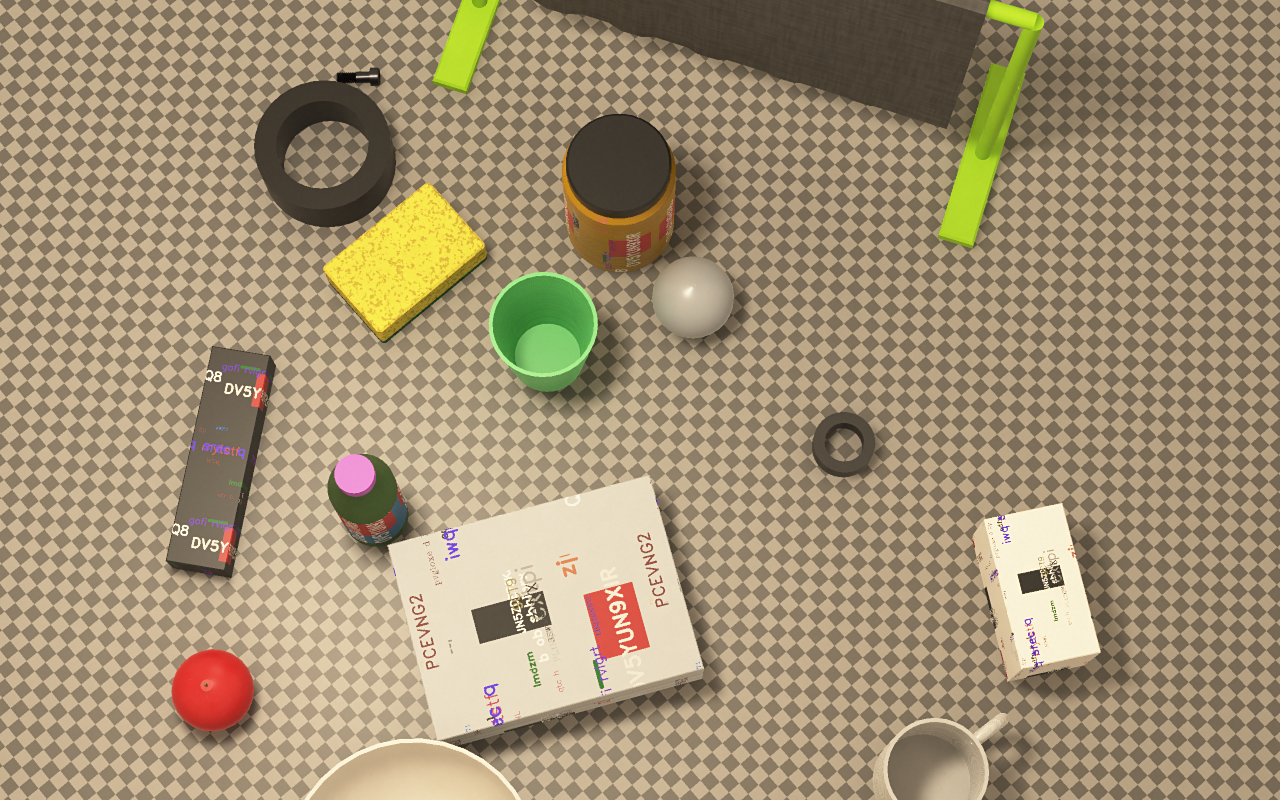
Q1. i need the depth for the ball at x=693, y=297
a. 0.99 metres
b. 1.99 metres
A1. b. 1.99 metres

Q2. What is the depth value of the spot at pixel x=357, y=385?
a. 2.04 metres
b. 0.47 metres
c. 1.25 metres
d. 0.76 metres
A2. a. 2.04 metres

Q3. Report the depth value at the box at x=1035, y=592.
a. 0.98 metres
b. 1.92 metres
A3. b. 1.92 metres

